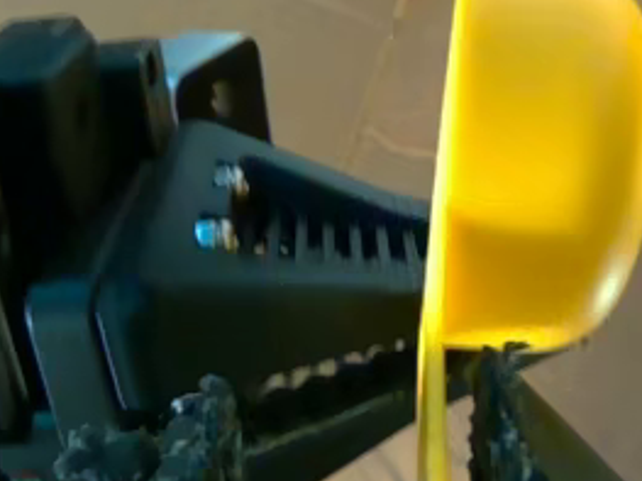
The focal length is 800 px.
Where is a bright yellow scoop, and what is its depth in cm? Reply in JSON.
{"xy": [548, 140], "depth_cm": 9.7}
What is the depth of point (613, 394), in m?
0.413
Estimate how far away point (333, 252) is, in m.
0.131
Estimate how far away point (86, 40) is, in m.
0.138
